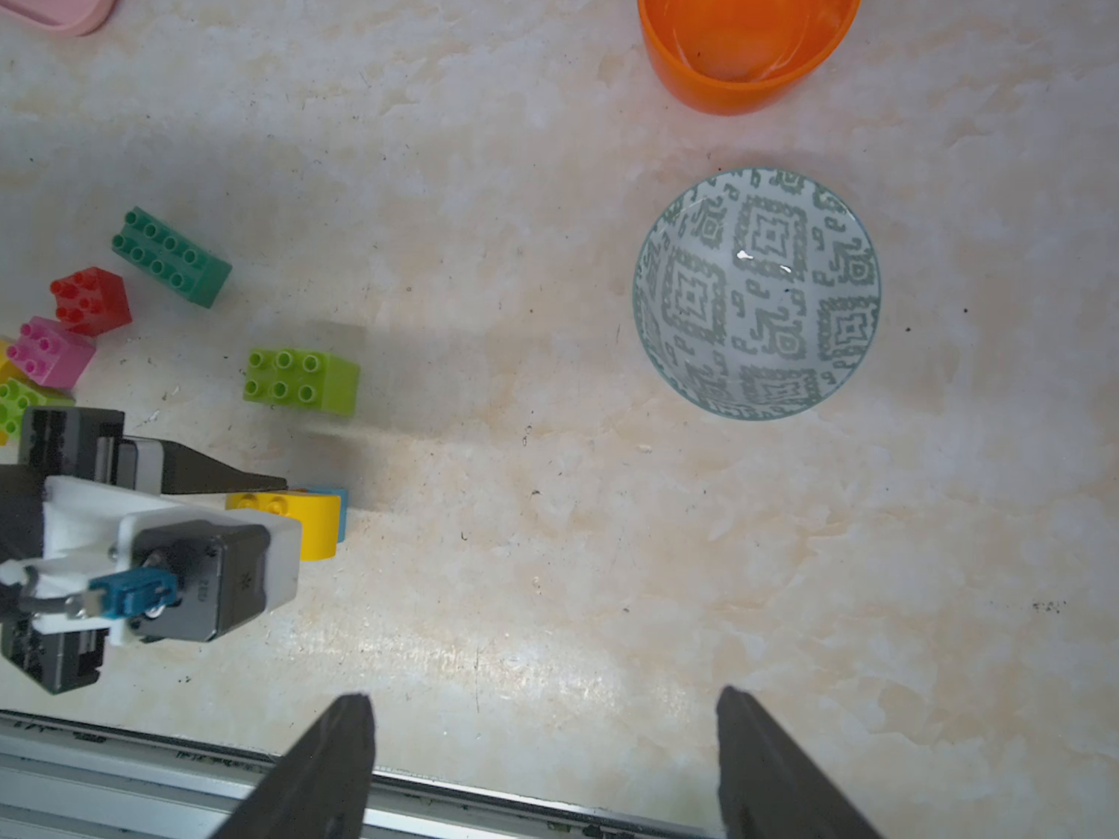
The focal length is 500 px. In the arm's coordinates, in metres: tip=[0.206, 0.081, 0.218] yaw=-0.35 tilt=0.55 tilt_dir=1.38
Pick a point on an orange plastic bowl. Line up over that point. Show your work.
Orange plastic bowl: pixel (747, 10)
Where the gripper would land: (584, 538)
Error right in the picture ≈ 0.092 m
Error up in the picture ≈ 0.278 m
Picture right, in the arm's axes = (cos(yaw), sin(yaw)) = (cos(-0.35), sin(-0.35)) = (0.939, -0.343)
Picture up, in the arm's axes = (-sin(yaw), cos(yaw)) = (0.343, 0.939)
Move = error right * picture right + error up * picture up = 0.092 * (0.939, -0.343) + 0.278 * (0.343, 0.939) = (0.182, 0.229) m
Target = tip + move = (0.206, 0.081) + (0.182, 0.229) = (0.388, 0.310) m
Length of the move = sqrt(0.182^2 + 0.229^2) = 0.293 m
Lined up before moving (within 0.02 m)? 0.293 >= 0.02, so no
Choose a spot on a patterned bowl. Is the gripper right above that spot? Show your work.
Patterned bowl: pixel (758, 268)
Where the gripper would land: (584, 538)
Error right in the picture ≈ 0.096 m
Error up in the picture ≈ 0.142 m
Picture right, in the arm's axes = (cos(yaw), sin(yaw)) = (cos(-0.35), sin(-0.35)) = (0.939, -0.343)
Picture up, in the arm's axes = (-sin(yaw), cos(yaw)) = (0.343, 0.939)
Move = error right * picture right + error up * picture up = 0.096 * (0.939, -0.343) + 0.142 * (0.343, 0.939) = (0.139, 0.100) m
Target = tip + move = (0.206, 0.081) + (0.139, 0.100) = (0.345, 0.181) m
Length of the move = sqrt(0.139^2 + 0.100^2) = 0.171 m
Lined up (within 0.02 m)? 0.171 >= 0.02, so no
